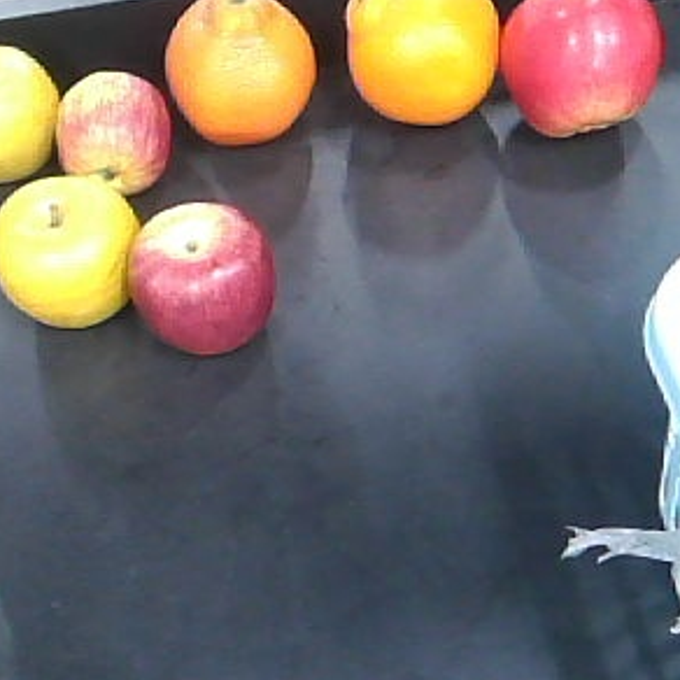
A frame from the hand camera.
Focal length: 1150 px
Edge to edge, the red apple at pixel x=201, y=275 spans 7.4 cm.
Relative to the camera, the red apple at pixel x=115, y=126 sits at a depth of 66.8 cm.
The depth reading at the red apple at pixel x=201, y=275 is 58.4 cm.
